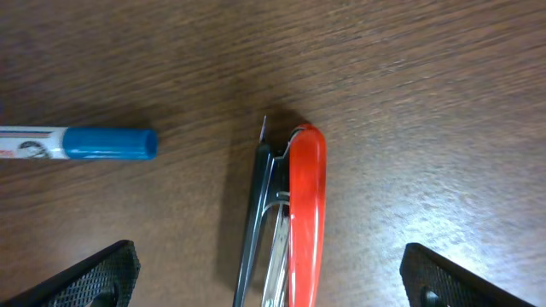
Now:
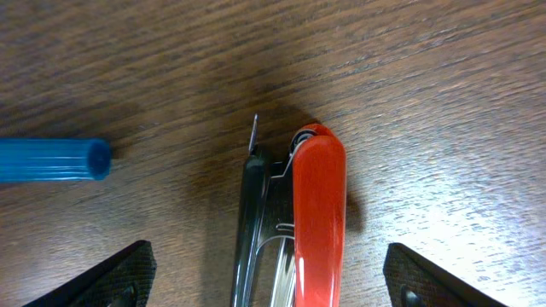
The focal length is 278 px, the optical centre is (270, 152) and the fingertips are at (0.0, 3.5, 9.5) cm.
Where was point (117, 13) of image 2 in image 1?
[171, 43]
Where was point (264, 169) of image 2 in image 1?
[270, 152]
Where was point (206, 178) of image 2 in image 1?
[225, 163]
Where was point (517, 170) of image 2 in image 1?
[453, 163]
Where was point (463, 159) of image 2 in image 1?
[415, 154]
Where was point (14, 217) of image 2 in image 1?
[80, 188]
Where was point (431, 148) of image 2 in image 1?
[391, 145]
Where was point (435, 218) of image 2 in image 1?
[396, 199]
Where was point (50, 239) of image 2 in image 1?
[105, 207]
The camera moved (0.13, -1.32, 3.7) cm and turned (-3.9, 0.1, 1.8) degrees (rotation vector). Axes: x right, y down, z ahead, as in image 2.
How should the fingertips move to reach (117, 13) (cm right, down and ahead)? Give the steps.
Same point in image 1: (171, 43)
Lens distortion: small
Corrected for the turn = (171, 43) rotated by (3.9, -0.1, -1.8) degrees = (164, 24)
Disparity in x = 164 - 117 = 47 px
Pixels from centre = 164 - 270 = -106 px
Depth = (focal length * move right - pixels from centre * move ahead) / disparity = (278 * 0.13 - (-106) * 3.7) / 47 = (36.14 - (-392.2)) / 47 = 428.34 / 47 = 9.1 cm
Right of the camera = (x - centre x) * depth / focal length = (117 - 270) * 9.1 / 278 = -5.0 cm
Down from the camera = (y - centre y) * depth / focal length = (13 - 152) * 9.1 / 278 = -4.5 cm
Offset = (right, down, depth) - fingertips = (-5.0, -4.5, 9.1) - (0.0, 3.5, 9.5) = (-5.0, -8.0, -0.4) cm
Between the fingers? no
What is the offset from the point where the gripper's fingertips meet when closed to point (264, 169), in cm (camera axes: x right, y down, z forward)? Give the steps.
Same point in image 1: (270, 152)
Lens distortion: small
Corrected for the turn = (270, 152) rotated by (3.9, -0.1, -1.8) degrees = (269, 133)
Disparity in y = 133 - 169 = -36 px
Pixels from centre = 133 - 152 = -19 px
Depth = (focal length * move down - pixels from centre * move ahead) / disparity = (278 * (-1.32) - (-19) * 3.7) / (-36) = (-366.96 - (-70.3)) / (-36) = -296.66 / (-36) = 8.2 cm
Right of the camera = (x - centre x) * depth / focal length = (264 - 270) * 8.2 / 278 = -0.2 cm
Down from the camera = (y - centre y) * depth / focal length = (169 - 152) * 8.2 / 278 = 0.5 cm
Offset = (right, down, depth) - fingertips = (-0.2, 0.5, 8.2) - (0.0, 3.5, 9.5) = (-0.2, -3.0, -1.3) cm
Between the fingers? no
